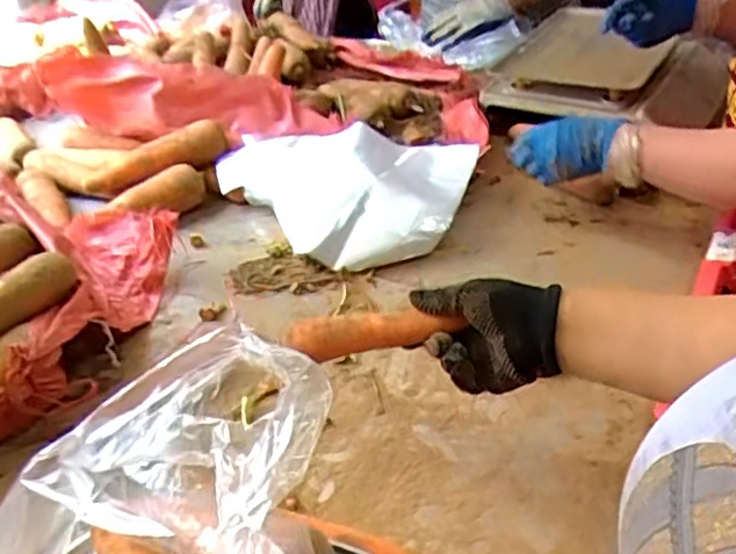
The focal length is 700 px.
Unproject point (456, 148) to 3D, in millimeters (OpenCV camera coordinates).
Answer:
(134, -194, 1054)

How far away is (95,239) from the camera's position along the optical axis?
938 mm

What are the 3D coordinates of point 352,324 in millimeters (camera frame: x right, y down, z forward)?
(-13, 39, 575)

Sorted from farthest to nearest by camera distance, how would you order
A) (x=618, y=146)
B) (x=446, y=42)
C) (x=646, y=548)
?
(x=446, y=42) > (x=618, y=146) > (x=646, y=548)

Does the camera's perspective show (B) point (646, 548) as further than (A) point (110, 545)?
No

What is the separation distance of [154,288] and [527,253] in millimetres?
483

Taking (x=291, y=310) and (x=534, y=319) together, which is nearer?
(x=534, y=319)

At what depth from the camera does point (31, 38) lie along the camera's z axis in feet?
5.547

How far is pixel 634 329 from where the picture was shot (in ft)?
1.614

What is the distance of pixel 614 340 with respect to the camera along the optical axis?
49.5cm

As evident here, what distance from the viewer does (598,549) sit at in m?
0.558

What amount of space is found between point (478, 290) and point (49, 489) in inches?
12.67

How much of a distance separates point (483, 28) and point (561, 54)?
0.722 feet

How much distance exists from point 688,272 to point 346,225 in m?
0.426

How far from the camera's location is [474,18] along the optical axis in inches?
55.78

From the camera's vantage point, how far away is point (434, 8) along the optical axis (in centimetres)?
145.6

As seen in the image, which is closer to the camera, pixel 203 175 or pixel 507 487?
pixel 507 487

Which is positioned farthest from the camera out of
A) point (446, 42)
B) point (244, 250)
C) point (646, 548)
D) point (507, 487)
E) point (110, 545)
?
point (446, 42)

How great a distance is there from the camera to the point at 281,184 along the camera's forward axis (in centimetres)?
104.8

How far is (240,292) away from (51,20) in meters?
1.247

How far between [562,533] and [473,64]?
3.194 ft

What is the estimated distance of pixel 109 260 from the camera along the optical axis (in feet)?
3.020

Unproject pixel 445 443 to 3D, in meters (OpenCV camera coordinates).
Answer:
(0.073, 0.157, 0.659)
